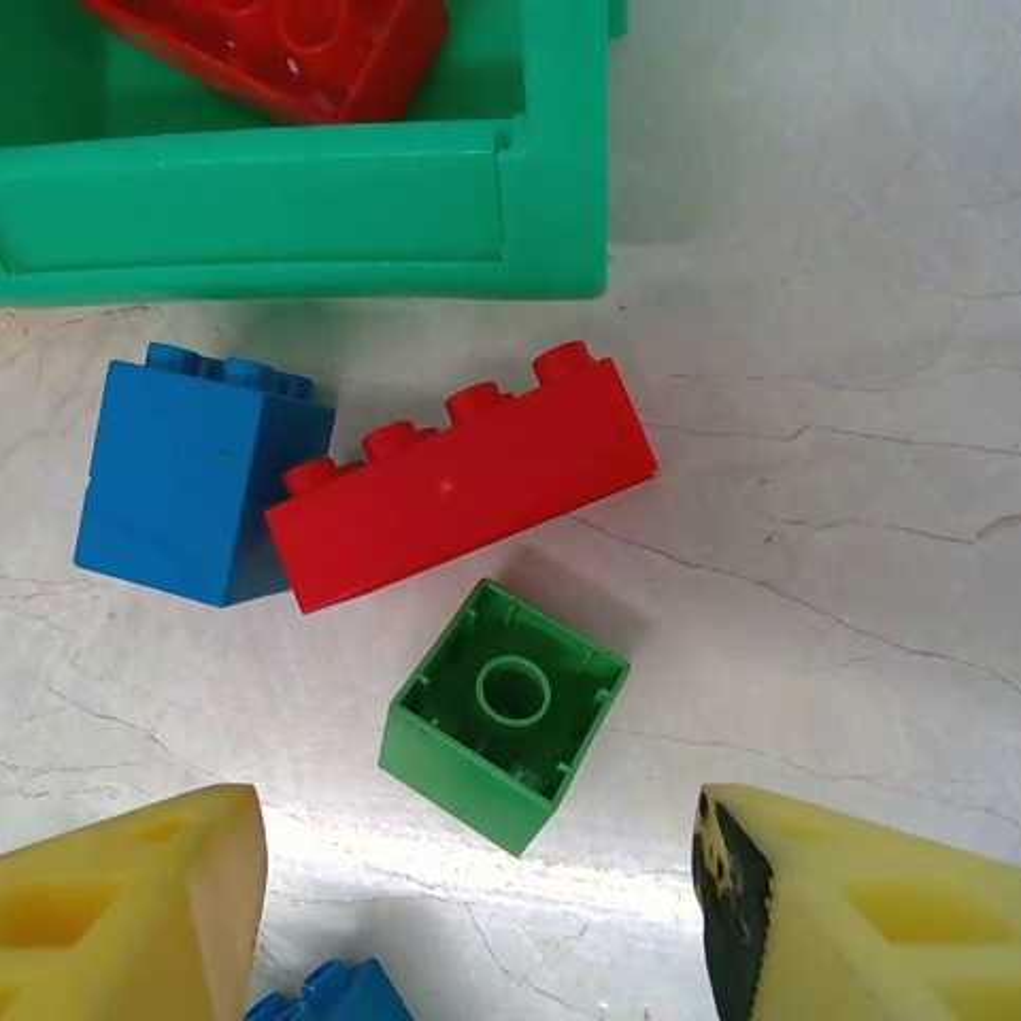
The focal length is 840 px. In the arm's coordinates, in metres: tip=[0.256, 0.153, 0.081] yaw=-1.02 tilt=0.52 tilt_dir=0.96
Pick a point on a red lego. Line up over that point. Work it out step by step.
Red lego: at (434, 494)
Where the gripper would land: (547, 717)
Offset right in the image ≈ -0.015 m
Offset up in the image ≈ 0.039 m
Image right, in the arm's axes = (cos(yaw), sin(yaw)) = (cos(-1.02), sin(-1.02)) = (0.523, -0.852)
Image up, in the arm's axes = (-sin(yaw), cos(yaw)) = (0.852, 0.523)
Move = offset right · image right + offset up · image up = -0.015 · (0.523, -0.852) + 0.039 · (0.852, 0.523) = (0.025, 0.033) m
Target = tip + move = (0.256, 0.153) + (0.025, 0.033) = (0.281, 0.186) m
Length of the move = √(0.025² + 0.033²) = 0.041 m
Lined up to begin with (within 0.02 m)? 0.041 ≥ 0.02, so no
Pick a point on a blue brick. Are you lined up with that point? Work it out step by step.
Blue brick: at (198, 434)
Where the gripper would land: (547, 717)
Offset right in the image ≈ -0.057 m
Offset up in the image ≈ 0.050 m
Image right, in the arm's axes = (cos(yaw), sin(yaw)) = (cos(-1.02), sin(-1.02)) = (0.523, -0.852)
Image up, in the arm's axes = (-sin(yaw), cos(yaw)) = (0.852, 0.523)
Move = offset right · image right + offset up · image up = -0.057 · (0.523, -0.852) + 0.050 · (0.852, 0.523) = (0.013, 0.075) m
Target = tip + move = (0.256, 0.153) + (0.013, 0.075) = (0.269, 0.228) m
Length of the move = √(0.013² + 0.075²) = 0.076 m
Lined up (within 0.02 m)? 0.076 ≥ 0.02, so no
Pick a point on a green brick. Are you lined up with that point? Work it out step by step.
Green brick: at (500, 711)
Where the gripper would land: (547, 717)
Offset right in the image ≈ -0.009 m
Offset up in the image ≈ 0.000 m
Image right, in the arm's axes = (cos(yaw), sin(yaw)) = (cos(-1.02), sin(-1.02)) = (0.523, -0.852)
Image up, in the arm's axes = (-sin(yaw), cos(yaw)) = (0.852, 0.523)
Move = offset right · image right + offset up · image up = -0.009 · (0.523, -0.852) + 0.000 · (0.852, 0.523) = (-0.005, 0.008) m
Target = tip + move = (0.256, 0.153) + (-0.005, 0.008) = (0.251, 0.161) m
Length of the move = √((-0.005)² + 0.008²) = 0.009 m
Lined up (within 0.02 m)? 0.009 < 0.02, so yes
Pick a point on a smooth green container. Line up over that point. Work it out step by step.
Smooth green container: at (56, 169)
Where the gripper would land: (547, 717)
Offset right in the image ≈ -0.072 m
Offset up in the image ≈ 0.091 m
Image right, in the arm's axes = (cos(yaw), sin(yaw)) = (cos(-1.02), sin(-1.02)) = (0.523, -0.852)
Image up, in the arm's axes = (-sin(yaw), cos(yaw)) = (0.852, 0.523)
Move = offset right · image right + offset up · image up = -0.072 · (0.523, -0.852) + 0.091 · (0.852, 0.523) = (0.040, 0.109) m
Target = tip + move = (0.256, 0.153) + (0.040, 0.109) = (0.296, 0.262) m
Length of the move = √(0.040² + 0.109²) = 0.116 m
Lined up to begin with (within 0.02 m)? 0.116 ≥ 0.02, so no
